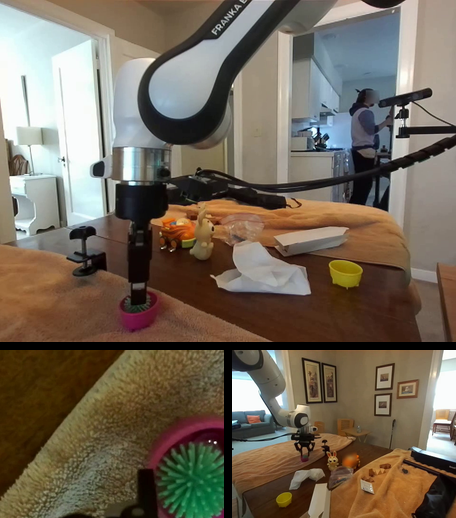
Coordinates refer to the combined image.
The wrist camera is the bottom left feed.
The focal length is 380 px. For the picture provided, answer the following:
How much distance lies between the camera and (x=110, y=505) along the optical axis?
0.214 m

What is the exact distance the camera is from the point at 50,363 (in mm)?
189

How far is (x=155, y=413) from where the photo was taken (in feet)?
0.623

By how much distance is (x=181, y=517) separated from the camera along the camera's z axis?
181 mm

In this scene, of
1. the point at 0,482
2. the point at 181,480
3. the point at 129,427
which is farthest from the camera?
the point at 0,482

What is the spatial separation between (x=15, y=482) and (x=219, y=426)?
0.355 ft

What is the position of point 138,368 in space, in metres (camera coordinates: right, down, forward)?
(0.013, -0.031, 0.177)

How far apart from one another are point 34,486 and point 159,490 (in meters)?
0.063

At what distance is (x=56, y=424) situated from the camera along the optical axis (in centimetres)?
20.1

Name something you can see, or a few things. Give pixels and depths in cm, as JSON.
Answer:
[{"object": "pink bowl", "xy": [210, 422], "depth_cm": 16.3}]

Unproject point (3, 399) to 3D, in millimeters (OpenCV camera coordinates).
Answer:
(-55, -17, 195)

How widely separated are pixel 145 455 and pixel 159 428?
0.057 ft

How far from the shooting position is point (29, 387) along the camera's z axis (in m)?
0.193

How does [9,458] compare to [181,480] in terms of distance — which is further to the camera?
[9,458]

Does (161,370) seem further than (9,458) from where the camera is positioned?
No

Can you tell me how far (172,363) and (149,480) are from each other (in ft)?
0.195

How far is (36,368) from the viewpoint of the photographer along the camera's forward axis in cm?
19.0

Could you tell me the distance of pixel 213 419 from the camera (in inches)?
6.53
